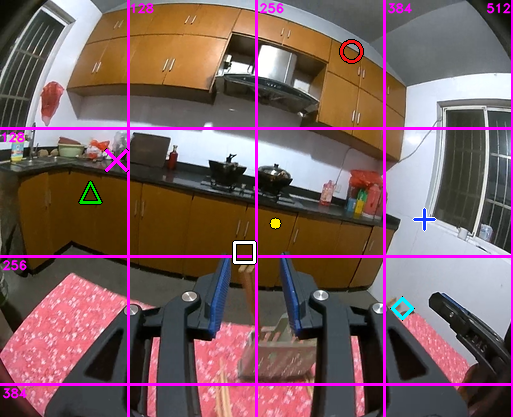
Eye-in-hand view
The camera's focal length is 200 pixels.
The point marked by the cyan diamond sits 1.31 m from the camera.
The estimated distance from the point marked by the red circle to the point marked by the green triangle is 2.70 m.
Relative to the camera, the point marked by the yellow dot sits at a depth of 1.43 m.
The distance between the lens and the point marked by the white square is 1.45 m.
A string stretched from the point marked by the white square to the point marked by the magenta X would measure 1.48 m.
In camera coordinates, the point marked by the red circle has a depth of 1.35 m.
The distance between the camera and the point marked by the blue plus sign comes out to 1.34 m.
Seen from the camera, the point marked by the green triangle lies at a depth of 1.13 m.
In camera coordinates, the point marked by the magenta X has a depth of 1.52 m.
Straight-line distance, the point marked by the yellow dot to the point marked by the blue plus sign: 1.43 m.
